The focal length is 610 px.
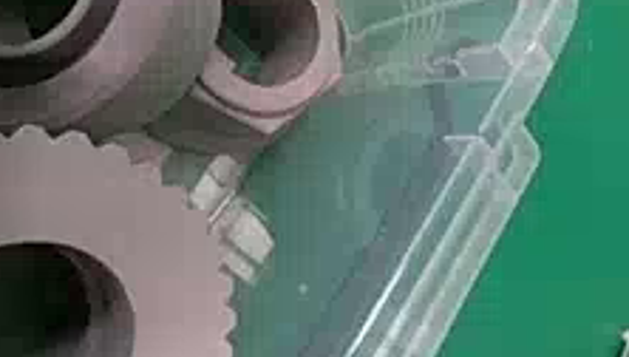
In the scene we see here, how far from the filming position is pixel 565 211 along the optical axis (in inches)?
16.36

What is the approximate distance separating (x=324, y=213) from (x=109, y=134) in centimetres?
7.5

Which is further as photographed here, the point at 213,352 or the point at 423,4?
the point at 423,4

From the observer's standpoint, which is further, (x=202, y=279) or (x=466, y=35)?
(x=466, y=35)

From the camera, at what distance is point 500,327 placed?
37.9 cm

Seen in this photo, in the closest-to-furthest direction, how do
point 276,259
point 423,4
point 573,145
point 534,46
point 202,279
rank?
1. point 202,279
2. point 534,46
3. point 276,259
4. point 423,4
5. point 573,145

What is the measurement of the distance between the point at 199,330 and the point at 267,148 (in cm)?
13.5

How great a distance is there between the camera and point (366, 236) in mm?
188

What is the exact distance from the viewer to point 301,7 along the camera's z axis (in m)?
0.253

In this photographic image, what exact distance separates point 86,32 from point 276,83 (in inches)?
3.83

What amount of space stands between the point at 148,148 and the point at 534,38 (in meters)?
0.165

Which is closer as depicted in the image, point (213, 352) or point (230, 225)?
point (213, 352)

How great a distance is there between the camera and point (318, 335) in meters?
0.172

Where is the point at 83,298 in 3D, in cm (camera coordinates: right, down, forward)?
(-7.7, 4.1, 21.5)

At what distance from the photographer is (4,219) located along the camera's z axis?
15.2cm

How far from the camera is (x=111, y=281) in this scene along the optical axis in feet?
0.565

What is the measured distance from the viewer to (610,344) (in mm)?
435

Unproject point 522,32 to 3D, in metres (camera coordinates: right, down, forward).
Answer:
(0.071, -0.050, 0.203)

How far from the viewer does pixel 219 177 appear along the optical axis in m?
0.284

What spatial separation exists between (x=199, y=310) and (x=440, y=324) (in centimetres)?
6.9

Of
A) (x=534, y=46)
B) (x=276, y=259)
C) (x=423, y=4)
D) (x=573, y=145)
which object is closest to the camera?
(x=534, y=46)

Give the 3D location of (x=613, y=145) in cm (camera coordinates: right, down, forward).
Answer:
(22.9, -2.5, 44.7)

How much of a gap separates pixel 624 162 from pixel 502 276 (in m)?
0.160
